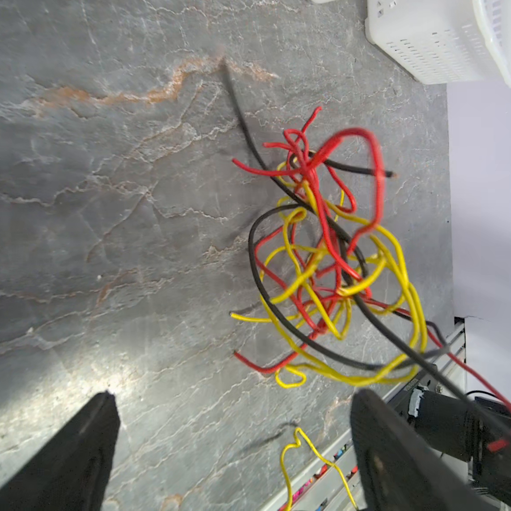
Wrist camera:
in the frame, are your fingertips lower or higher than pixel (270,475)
higher
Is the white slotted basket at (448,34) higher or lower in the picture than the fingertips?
higher
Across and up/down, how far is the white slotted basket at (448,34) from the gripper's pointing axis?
right by 22.0 cm, up by 12.2 cm
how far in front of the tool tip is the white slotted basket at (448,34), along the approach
about 28.6 cm
